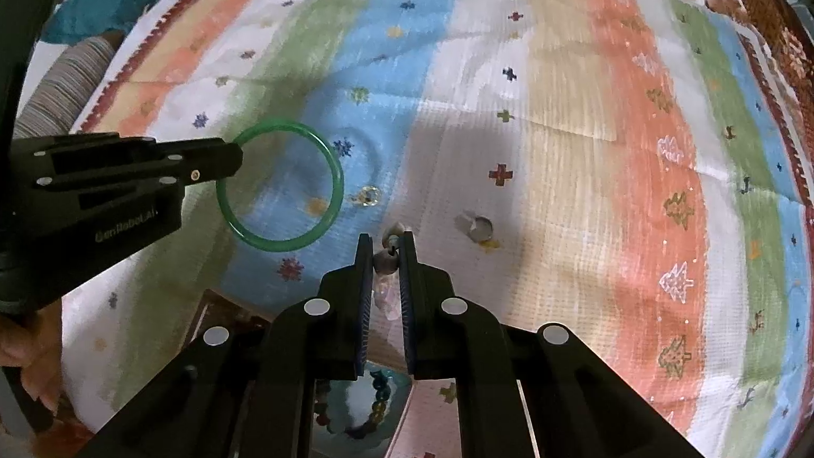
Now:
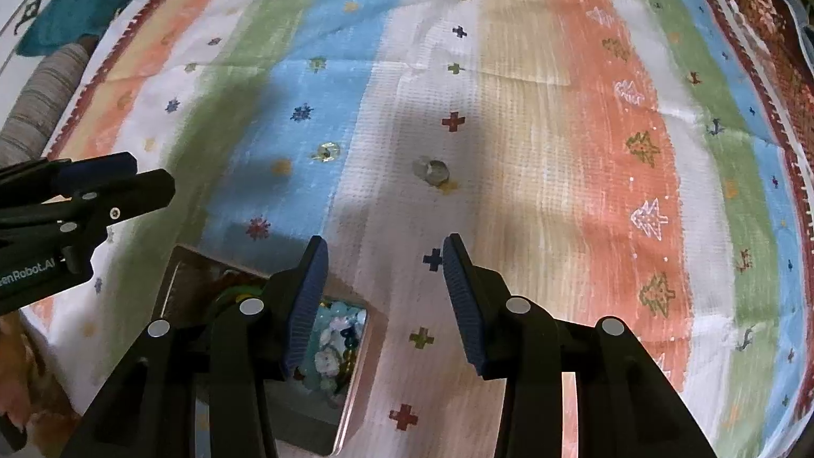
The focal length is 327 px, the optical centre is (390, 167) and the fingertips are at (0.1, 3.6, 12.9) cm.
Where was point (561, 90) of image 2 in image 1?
[607, 145]
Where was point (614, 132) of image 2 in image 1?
[654, 193]
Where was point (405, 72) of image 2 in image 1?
[452, 114]
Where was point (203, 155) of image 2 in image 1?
[232, 183]
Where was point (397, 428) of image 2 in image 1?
out of view
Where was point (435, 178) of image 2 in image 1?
[478, 235]
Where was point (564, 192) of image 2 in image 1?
[601, 255]
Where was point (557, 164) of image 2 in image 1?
[598, 226]
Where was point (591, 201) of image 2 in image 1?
[626, 264]
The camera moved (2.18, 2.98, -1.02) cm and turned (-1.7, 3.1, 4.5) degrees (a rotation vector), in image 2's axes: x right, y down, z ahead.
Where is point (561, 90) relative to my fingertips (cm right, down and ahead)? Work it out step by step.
Match in image 1: (607, 145)
Lens distortion: too large to triangulate
Depth by eye ≈ 27.0 cm
Right of the camera ≈ 16.0 cm
Down from the camera ≈ -7.2 cm
Offset = (right, down, depth) - fingertips = (16.0, -7.2, 27.0) - (0.1, 3.6, 12.9) = (15.9, -10.8, 14.1) cm
Is that point where the fingertips would close? no
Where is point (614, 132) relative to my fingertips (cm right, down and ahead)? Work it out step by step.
Match in image 1: (654, 193)
Lens distortion: too large to triangulate
Depth by eye ≈ 24.5 cm
Right of the camera ≈ 20.4 cm
Down from the camera ≈ -3.2 cm
Offset = (right, down, depth) - fingertips = (20.4, -3.2, 24.5) - (0.1, 3.6, 12.9) = (20.3, -6.8, 11.6) cm
Is that point where the fingertips would close? no
